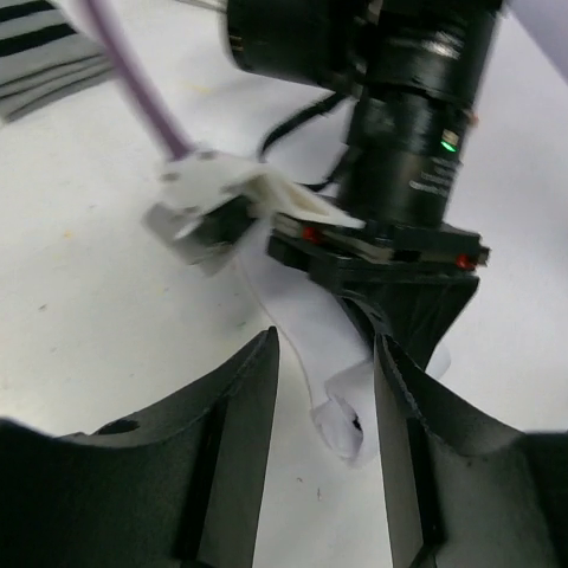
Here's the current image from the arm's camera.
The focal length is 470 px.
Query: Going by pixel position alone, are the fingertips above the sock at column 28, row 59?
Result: No.
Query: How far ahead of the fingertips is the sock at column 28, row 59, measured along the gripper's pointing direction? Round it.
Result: Roughly 7 in.
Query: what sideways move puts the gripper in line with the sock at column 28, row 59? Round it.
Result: Left: 7 in.
